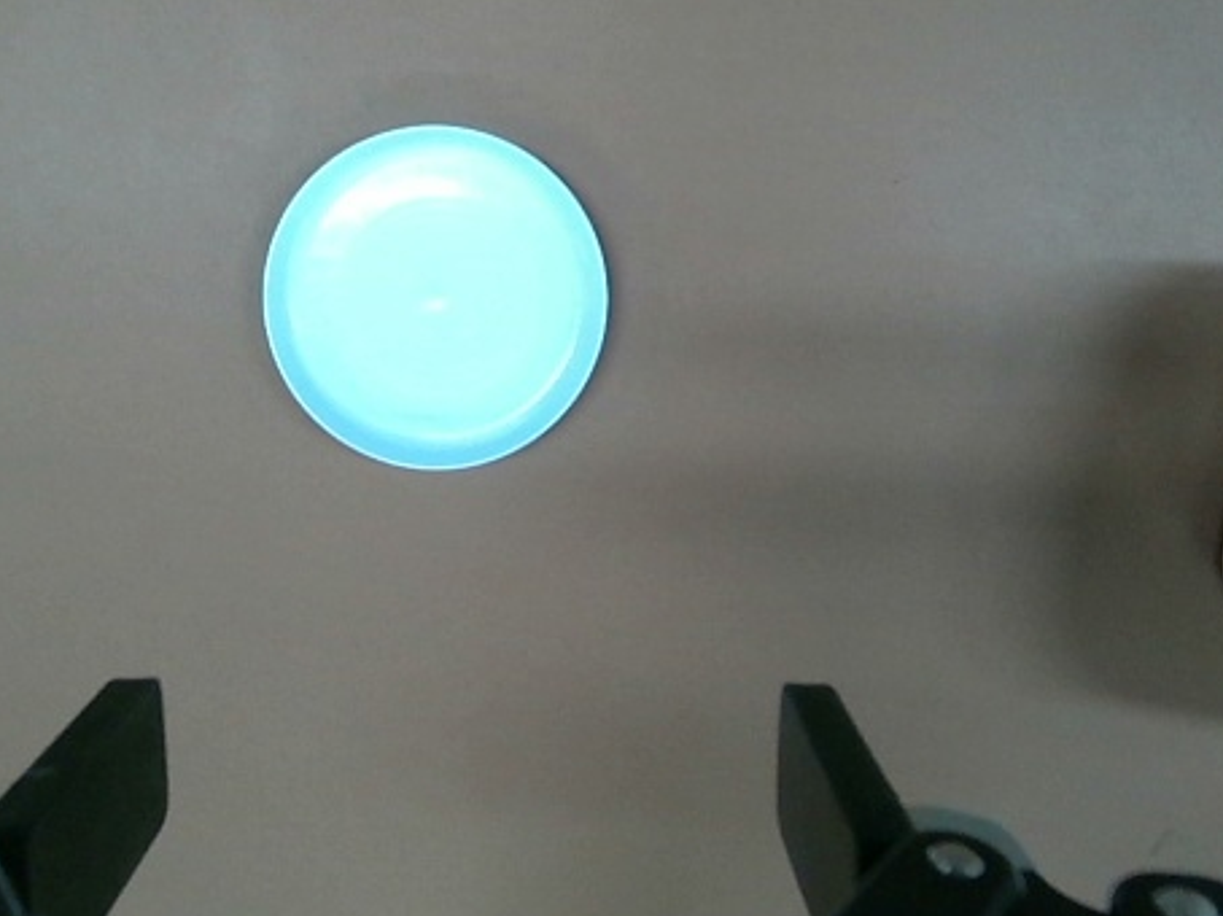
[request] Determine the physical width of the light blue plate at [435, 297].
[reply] I'd put it at 7.5 inches.
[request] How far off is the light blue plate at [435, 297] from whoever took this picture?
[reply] 22.7 inches from the camera.
